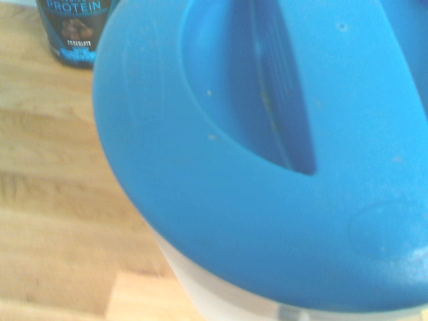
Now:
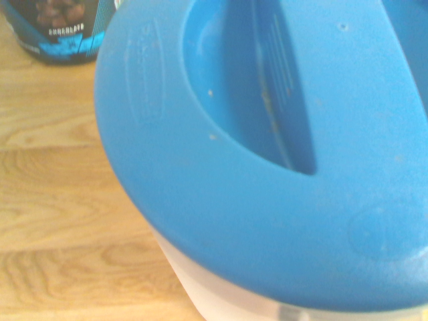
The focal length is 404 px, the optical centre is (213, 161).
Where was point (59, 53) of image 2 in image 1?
[71, 58]
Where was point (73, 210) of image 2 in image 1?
[48, 156]
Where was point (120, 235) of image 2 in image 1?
[74, 177]
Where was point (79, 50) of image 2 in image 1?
[85, 58]
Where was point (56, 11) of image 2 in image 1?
[74, 29]
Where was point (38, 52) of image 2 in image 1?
[59, 54]
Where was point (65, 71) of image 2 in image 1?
[74, 71]
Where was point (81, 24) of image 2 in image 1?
[88, 41]
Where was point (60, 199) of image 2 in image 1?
[42, 147]
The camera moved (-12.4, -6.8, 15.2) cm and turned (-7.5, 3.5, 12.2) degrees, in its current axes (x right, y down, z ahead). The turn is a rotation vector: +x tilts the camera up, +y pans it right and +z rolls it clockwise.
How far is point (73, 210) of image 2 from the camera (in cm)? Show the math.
Match in image 1: (48, 156)
Lens distortion: small
Without the rotation = (48, 156) rotated by (7.5, -3.5, -12.2) degrees = (15, 141)
Disparity in y = 141 - 210 = -69 px
Pixels from centre = 141 - 161 = -20 px
Depth = (focal length · move down - pixels from centre · move ahead) / disparity = (404 · (-6.8) - (-20) · 15.2) / (-69) = (-2747.2 - (-304)) / (-69) = -2443.2 / (-69) = 35.4 cm
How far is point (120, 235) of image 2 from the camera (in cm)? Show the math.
Match in image 1: (74, 177)
Lens distortion: small
Without the rotation = (74, 177) rotated by (7.5, -3.5, -12.2) degrees = (47, 157)
Disparity in y = 157 - 235 = -78 px
Pixels from centre = 157 - 161 = -4 px
Depth = (focal length · move down - pixels from centre · move ahead) / disparity = (404 · (-6.8) - (-4) · 15.2) / (-78) = (-2747.2 - (-60.8)) / (-78) = -2686.4 / (-78) = 34.4 cm
